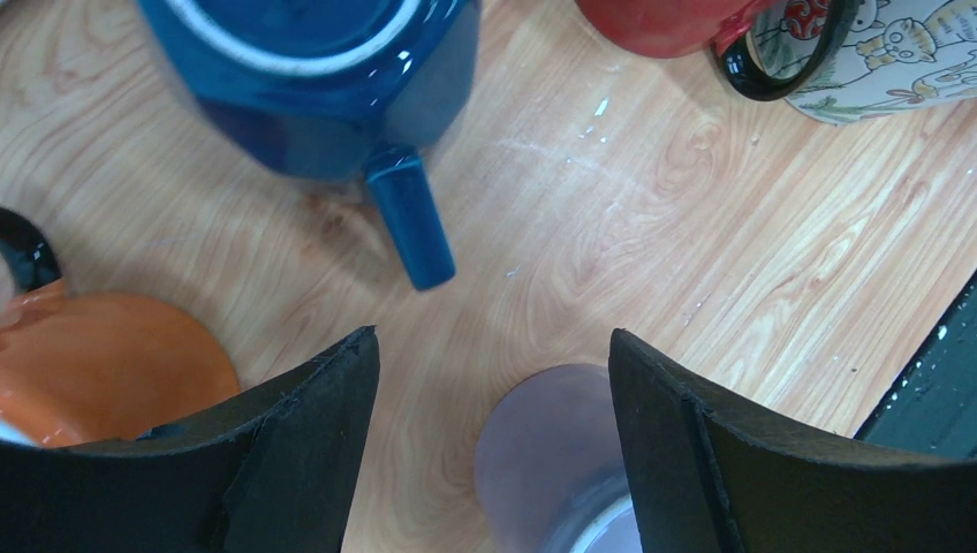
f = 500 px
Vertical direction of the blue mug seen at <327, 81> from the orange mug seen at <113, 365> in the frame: up
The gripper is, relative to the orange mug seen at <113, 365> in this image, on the right.
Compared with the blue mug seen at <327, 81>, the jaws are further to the right in the image.
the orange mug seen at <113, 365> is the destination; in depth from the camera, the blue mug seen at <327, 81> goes farther
